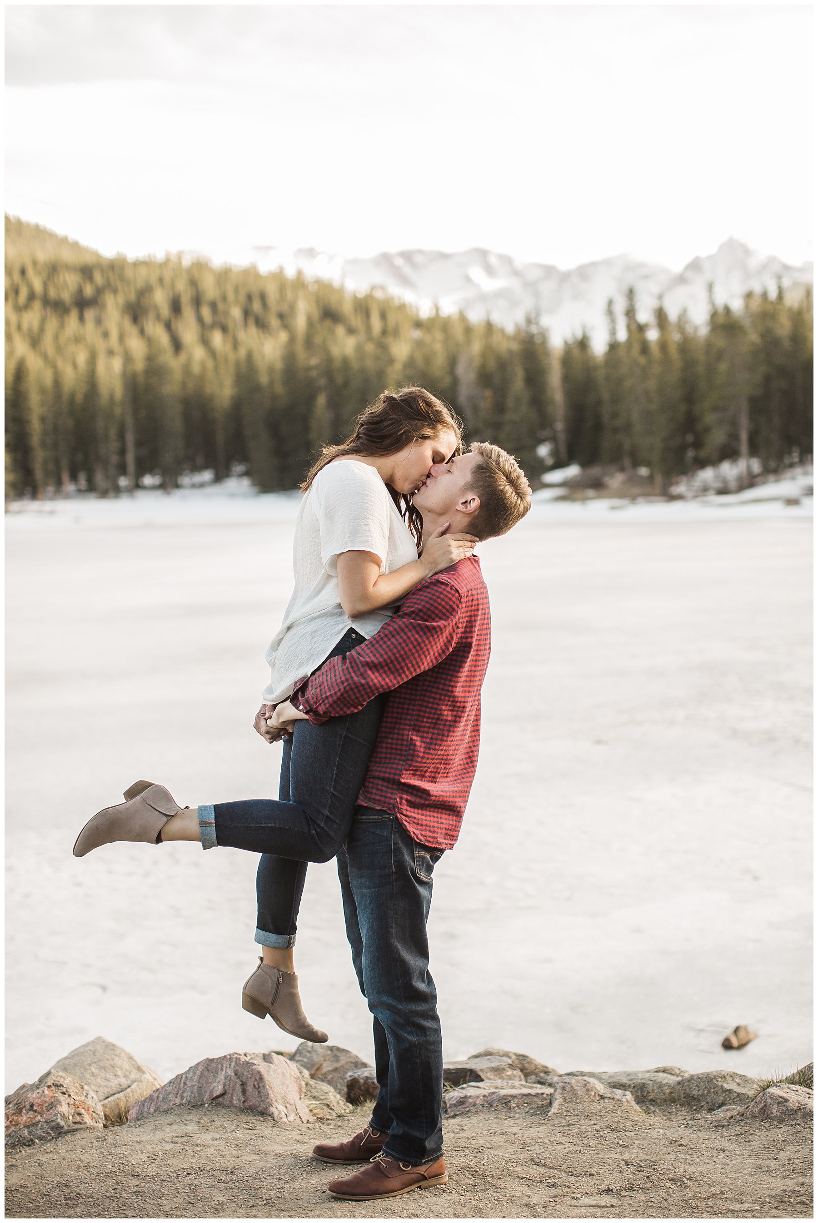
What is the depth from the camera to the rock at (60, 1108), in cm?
328.5
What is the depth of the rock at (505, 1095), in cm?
340.6
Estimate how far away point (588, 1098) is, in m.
3.26
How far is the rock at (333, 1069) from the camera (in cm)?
396.3
